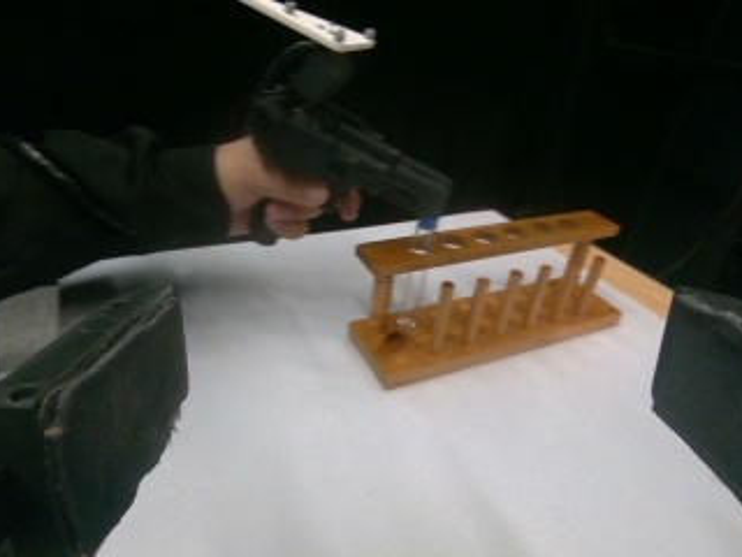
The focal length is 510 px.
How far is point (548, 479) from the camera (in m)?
0.305
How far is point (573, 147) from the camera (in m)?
1.472
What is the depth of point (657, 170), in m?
1.369
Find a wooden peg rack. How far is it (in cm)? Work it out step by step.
Position in the image: (471, 330)
Edge pixels: (476, 229), (495, 357)
Size in the image = √((495 − 476)² + (357 − 229)²) = 129 px
Actual size ≈ 10.2 cm
Distance = focal length × actual size ÷ size in the image = 510 × 10.2 ÷ 129 = 40.3 cm
